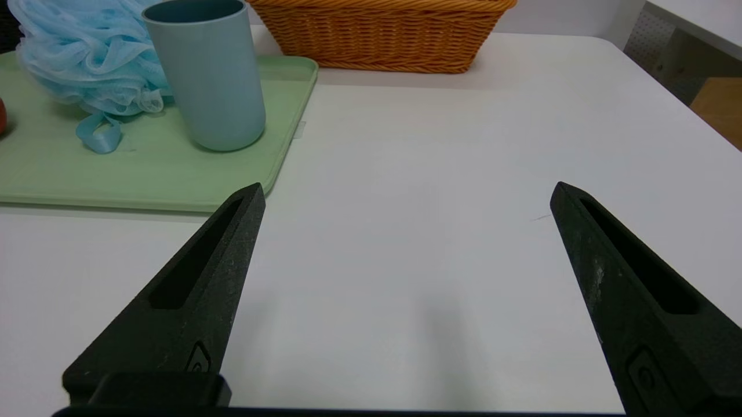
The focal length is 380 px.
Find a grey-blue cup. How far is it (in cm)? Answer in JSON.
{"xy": [199, 28], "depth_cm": 24.0}
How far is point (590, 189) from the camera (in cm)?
28.9
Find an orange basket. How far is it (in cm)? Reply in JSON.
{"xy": [385, 35], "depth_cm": 41.1}
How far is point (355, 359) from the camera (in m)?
0.188
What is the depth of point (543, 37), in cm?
54.6
